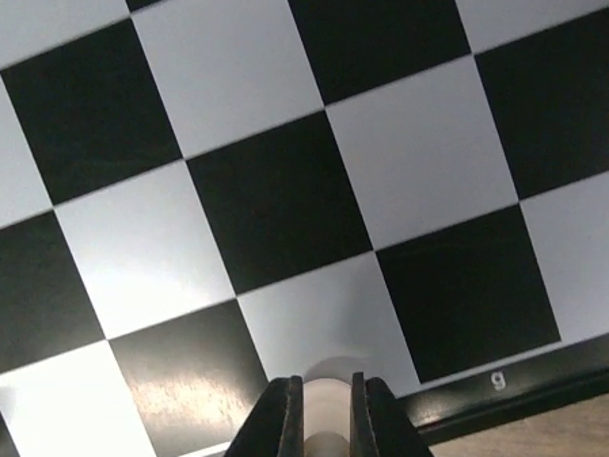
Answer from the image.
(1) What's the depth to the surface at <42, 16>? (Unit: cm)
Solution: 11.1 centimeters
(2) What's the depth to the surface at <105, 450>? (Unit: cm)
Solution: 12.5 centimeters
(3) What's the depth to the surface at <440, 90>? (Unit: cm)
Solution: 10.6 centimeters
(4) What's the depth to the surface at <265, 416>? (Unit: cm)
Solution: 7.7 centimeters
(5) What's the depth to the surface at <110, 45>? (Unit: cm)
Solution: 11.1 centimeters
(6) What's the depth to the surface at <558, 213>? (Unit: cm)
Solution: 10.8 centimeters
